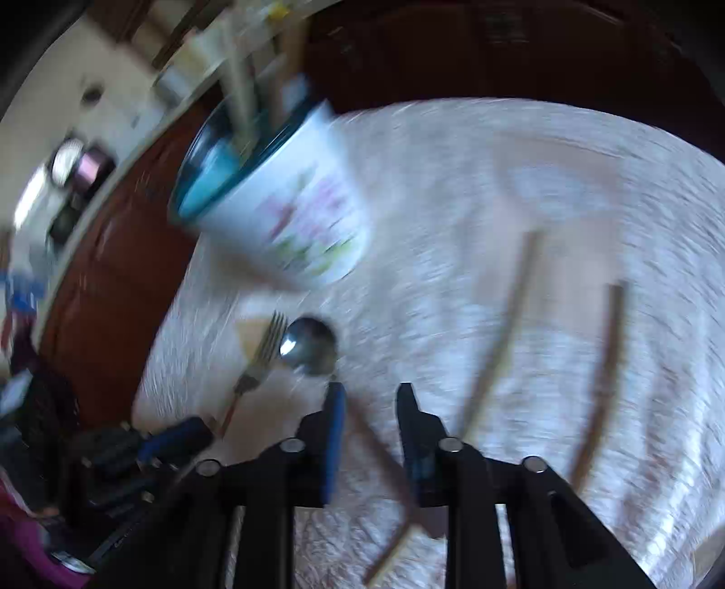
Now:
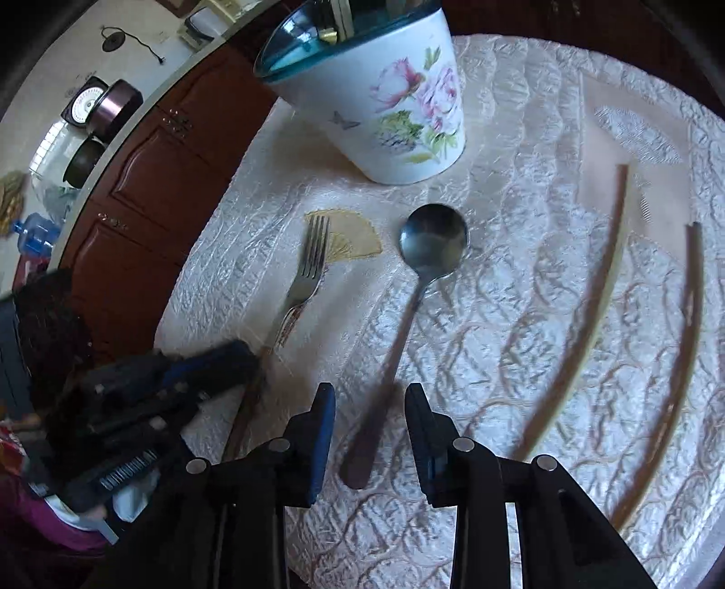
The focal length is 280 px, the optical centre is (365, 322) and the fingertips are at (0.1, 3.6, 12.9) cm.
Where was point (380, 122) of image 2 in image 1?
[270, 251]
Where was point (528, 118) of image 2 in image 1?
[432, 201]
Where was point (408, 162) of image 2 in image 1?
[309, 276]
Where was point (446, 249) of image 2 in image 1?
[323, 359]
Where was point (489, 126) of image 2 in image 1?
[396, 215]
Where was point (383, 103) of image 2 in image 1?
[266, 237]
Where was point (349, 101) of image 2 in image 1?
[239, 240]
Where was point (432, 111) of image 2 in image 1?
[314, 231]
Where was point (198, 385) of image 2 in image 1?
[168, 461]
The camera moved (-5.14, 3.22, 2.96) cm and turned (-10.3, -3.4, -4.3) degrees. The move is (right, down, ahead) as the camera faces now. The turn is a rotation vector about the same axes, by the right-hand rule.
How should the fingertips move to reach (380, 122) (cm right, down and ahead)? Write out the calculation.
In image 1: (270, 251)
Lens distortion: too large to triangulate
Depth by eye ≈ 12.4 cm
Right of the camera ≈ 0.9 cm
Down from the camera ≈ -10.9 cm
From the fingertips = (right, down, depth) - fingertips = (0.9, -10.9, 12.4) - (0.1, 3.6, 12.9) = (0.8, -14.5, -0.5) cm
Is that point where the fingertips would close? no
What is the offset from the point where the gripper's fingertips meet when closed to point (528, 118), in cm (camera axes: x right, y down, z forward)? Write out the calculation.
In image 1: (432, 201)
Lens distortion: too large to triangulate
Depth by eye ≈ 14.0 cm
Right of the camera ≈ 12.2 cm
Down from the camera ≈ -15.2 cm
From the fingertips = (right, down, depth) - fingertips = (12.2, -15.2, 14.0) - (0.1, 3.6, 12.9) = (12.1, -18.8, 1.1) cm
Is that point where the fingertips would close? no
